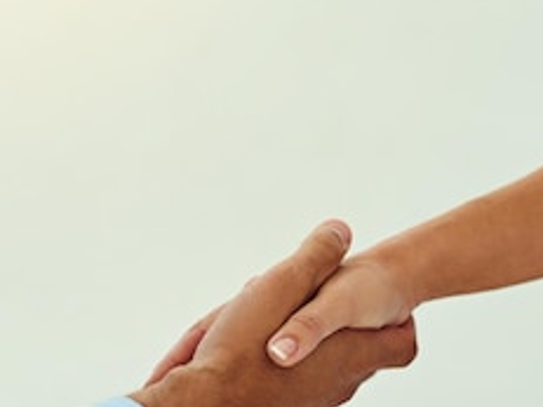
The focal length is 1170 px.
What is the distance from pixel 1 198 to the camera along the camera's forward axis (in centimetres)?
187

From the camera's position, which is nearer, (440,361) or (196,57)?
(440,361)

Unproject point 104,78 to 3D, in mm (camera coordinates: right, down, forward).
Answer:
(-284, -212, 1985)

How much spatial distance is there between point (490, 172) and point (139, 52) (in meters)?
0.63

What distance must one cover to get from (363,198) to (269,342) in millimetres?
915

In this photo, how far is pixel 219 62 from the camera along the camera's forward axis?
1987mm

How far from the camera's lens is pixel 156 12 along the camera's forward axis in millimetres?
2050

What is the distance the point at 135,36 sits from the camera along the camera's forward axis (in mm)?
2028

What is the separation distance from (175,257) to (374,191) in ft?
1.08

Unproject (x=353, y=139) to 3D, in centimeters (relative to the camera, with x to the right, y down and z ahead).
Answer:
(13, -10, 189)

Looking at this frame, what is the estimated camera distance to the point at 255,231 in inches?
71.3

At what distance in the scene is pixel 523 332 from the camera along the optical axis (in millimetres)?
1695

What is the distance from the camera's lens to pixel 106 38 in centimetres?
203

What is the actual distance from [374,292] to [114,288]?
851 mm

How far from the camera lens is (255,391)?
0.90m

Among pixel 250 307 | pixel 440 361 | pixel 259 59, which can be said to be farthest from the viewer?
pixel 259 59

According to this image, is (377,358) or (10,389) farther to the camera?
(10,389)

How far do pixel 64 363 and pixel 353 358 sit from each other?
0.81 metres

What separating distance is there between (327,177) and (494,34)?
1.31 ft

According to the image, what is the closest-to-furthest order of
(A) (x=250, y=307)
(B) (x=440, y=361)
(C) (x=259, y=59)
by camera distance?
1. (A) (x=250, y=307)
2. (B) (x=440, y=361)
3. (C) (x=259, y=59)

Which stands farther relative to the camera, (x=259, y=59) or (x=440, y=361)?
(x=259, y=59)

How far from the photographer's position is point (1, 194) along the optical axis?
6.16 feet

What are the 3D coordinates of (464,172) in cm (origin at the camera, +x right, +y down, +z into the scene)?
(30, -5, 184)
